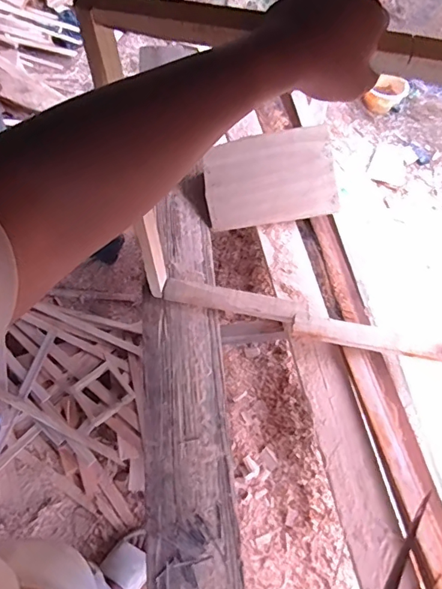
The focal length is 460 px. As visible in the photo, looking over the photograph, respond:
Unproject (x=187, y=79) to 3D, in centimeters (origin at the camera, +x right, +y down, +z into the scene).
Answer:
(-2.5, -15.7, 33.8)

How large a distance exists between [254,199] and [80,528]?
1.031 meters

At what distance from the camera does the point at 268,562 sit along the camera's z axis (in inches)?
45.08

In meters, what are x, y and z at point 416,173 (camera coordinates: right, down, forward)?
(1.011, -0.626, 2.399)

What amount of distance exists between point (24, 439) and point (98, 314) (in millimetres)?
460

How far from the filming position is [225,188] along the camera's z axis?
102.8cm

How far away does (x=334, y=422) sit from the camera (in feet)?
2.766

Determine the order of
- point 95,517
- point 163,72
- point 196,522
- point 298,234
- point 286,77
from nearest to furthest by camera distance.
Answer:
point 163,72
point 286,77
point 196,522
point 298,234
point 95,517

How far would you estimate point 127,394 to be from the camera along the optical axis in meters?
1.439

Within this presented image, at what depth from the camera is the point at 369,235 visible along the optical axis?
7.048ft

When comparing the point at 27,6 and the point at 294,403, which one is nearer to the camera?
the point at 294,403

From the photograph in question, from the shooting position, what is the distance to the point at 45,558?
1.858ft

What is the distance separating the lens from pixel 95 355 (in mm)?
1504

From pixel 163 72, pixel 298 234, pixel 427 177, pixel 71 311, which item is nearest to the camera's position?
pixel 163 72

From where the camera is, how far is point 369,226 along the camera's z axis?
2.188 meters

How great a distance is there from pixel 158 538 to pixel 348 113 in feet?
7.618

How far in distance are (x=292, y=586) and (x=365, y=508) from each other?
19.46 inches

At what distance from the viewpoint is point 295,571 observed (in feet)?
3.725

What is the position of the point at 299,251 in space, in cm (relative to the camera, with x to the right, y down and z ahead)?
(17.0, -9.4, 100.6)

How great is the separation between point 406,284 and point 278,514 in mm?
1242

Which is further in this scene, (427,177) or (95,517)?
(427,177)

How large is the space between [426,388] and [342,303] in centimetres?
149.8
